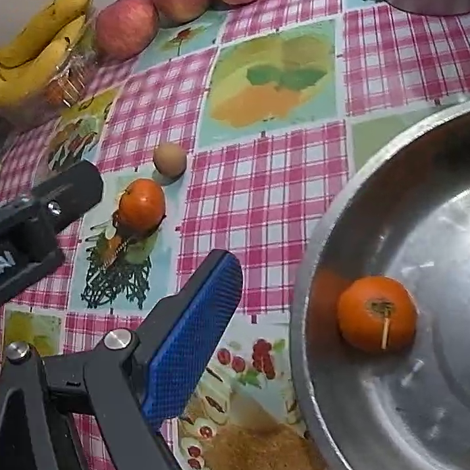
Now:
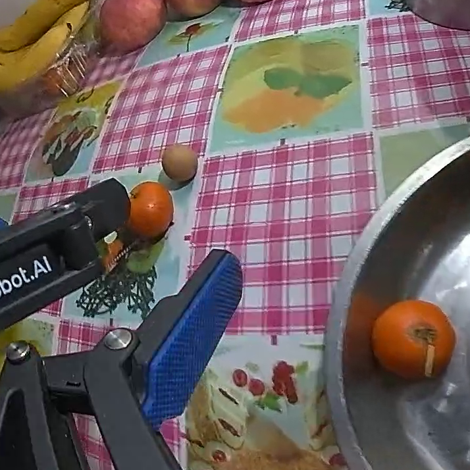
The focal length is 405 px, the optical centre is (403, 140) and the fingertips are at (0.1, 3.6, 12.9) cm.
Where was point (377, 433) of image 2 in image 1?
[342, 408]
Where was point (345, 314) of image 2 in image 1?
[309, 292]
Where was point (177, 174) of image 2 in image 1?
[168, 171]
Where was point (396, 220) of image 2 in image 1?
[357, 200]
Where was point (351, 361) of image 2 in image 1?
[315, 336]
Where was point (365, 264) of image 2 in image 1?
[328, 243]
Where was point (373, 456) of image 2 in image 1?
[338, 431]
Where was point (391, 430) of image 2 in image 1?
[356, 405]
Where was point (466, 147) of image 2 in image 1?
[425, 128]
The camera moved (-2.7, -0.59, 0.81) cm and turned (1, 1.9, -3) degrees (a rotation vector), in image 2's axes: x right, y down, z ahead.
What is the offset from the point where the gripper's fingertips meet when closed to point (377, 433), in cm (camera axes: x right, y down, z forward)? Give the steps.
In image 1: (342, 408)
Lens distortion: too large to triangulate
Estimated depth ≈ 13.7 cm
Right of the camera ≈ -1.1 cm
Down from the camera ≈ 12.3 cm
Offset = (right, down, depth) − fingertips = (-1.1, 12.3, 13.7) − (0.1, 3.6, 12.9) = (-1.2, 8.7, 0.8) cm
If I closed now, would that point be between the fingertips? no
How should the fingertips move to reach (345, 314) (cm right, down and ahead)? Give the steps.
In image 1: (309, 292)
Lens distortion: significant, but it mostly cancels in the depth
Without the rotation = (309, 292) rotated by (-1, -1.9, 3) degrees = (286, 296)
Shift in x = 286 − 345 = -59 px
Pixels from centre = 286 − 403 = -117 px
Depth = (focal length × move right − pixels from centre × move ahead) ÷ shift = (405 × (-2.7) − (-117) × 0.81) ÷ (-59) = (-1093.5 − (-94.77)) ÷ (-59) = -998.73 ÷ (-59) = 16.9 cm
Right of the camera ≈ -2.6 cm
Down from the camera ≈ 7.9 cm
Offset = (right, down, depth) − fingertips = (-2.6, 7.9, 16.9) − (0.1, 3.6, 12.9) = (-2.7, 4.3, 4.0) cm
If I closed now, would that point be between the fingertips? no
